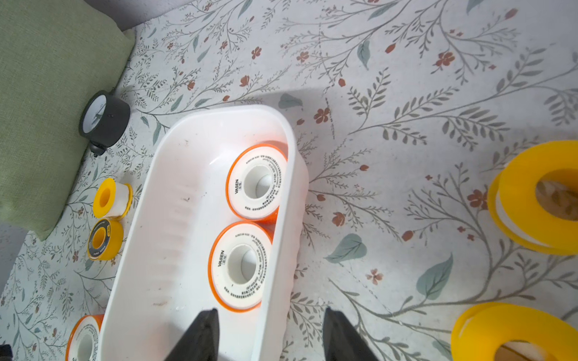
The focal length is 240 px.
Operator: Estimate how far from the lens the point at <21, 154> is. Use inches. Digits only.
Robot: 14
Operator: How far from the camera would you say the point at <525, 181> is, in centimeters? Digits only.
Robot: 15
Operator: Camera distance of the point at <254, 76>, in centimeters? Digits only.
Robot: 31
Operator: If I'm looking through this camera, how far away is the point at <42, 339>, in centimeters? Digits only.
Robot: 34
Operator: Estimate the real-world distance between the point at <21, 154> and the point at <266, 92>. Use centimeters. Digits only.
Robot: 41
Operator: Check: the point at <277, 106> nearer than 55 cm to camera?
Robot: Yes
